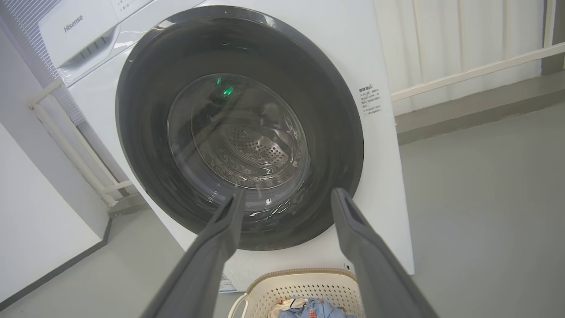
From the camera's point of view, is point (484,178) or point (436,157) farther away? point (436,157)
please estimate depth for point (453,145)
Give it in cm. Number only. 97.9
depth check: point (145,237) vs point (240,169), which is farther point (145,237)
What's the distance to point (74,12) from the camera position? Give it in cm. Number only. 36.7
